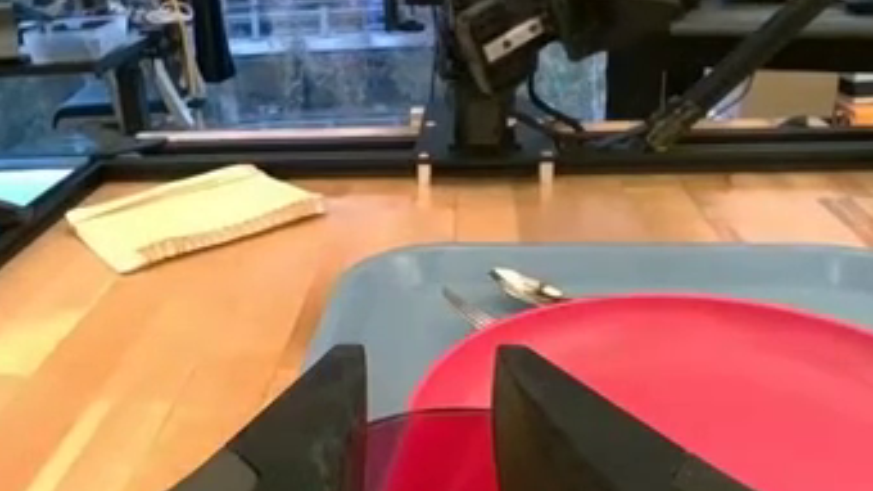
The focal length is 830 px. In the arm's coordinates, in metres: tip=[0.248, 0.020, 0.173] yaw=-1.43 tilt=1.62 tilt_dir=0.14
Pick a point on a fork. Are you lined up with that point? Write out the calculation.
Fork: pixel (463, 307)
Going straight down, the gripper lands: below the picture
Error right in the picture ≈ 0.054 m
Error up in the picture ≈ 0.396 m
Picture right, in the arm's axes = (cos(yaw), sin(yaw)) = (cos(-1.43), sin(-1.43)) = (0.140, -0.990)
Picture up, in the arm's axes = (-sin(yaw), cos(yaw)) = (0.990, 0.140)
Move = error right × picture right + error up × picture up = 0.054 × (0.140, -0.990) + 0.396 × (0.990, 0.140) = (0.400, 0.002) m
New position = tip + move = (0.248, 0.020) + (0.400, 0.002) = (0.648, 0.022) m
Distance to move = √(0.400² + 0.002²) = 0.400 m
Lined up (within 0.02 m)? 0.400 ≥ 0.02, so no
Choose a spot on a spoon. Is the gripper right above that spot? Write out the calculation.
Spoon: pixel (527, 289)
Going straight down, the gripper lands: below the picture
Error right in the picture ≈ 0.096 m
Error up in the picture ≈ 0.399 m
Picture right, in the arm's axes = (cos(yaw), sin(yaw)) = (cos(-1.43), sin(-1.43)) = (0.140, -0.990)
Picture up, in the arm's axes = (-sin(yaw), cos(yaw)) = (0.990, 0.140)
Move = error right × picture right + error up × picture up = 0.096 × (0.140, -0.990) + 0.399 × (0.990, 0.140) = (0.408, -0.039) m
New position = tip + move = (0.248, 0.020) + (0.408, -0.039) = (0.656, -0.019) m
Distance to move = √(0.408² + (-0.039)²) = 0.410 m
Lined up (within 0.02 m)? 0.410 ≥ 0.02, so no
